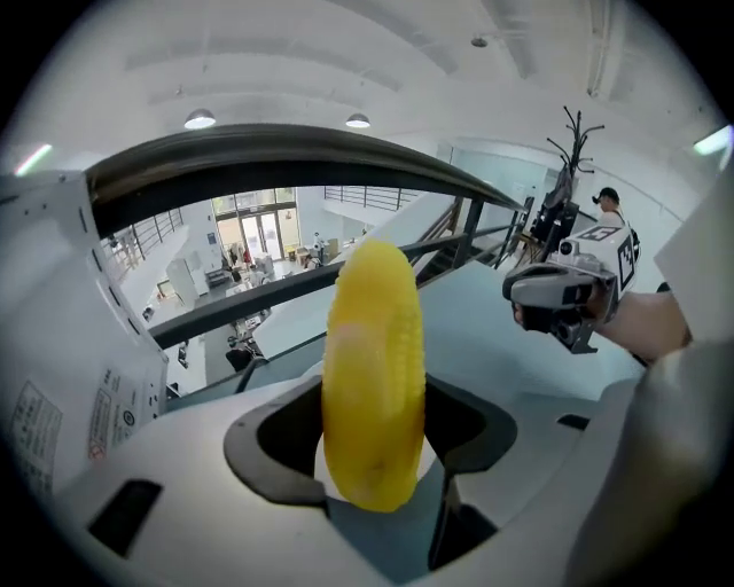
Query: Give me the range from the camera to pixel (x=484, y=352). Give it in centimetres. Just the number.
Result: 24.0
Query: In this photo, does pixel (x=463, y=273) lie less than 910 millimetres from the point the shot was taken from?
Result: yes
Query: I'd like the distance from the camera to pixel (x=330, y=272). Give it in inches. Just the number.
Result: 12.9
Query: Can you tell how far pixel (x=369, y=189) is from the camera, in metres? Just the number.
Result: 4.956
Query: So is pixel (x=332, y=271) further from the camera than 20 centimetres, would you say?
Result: yes
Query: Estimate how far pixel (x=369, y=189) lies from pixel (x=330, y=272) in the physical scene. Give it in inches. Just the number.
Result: 220.6
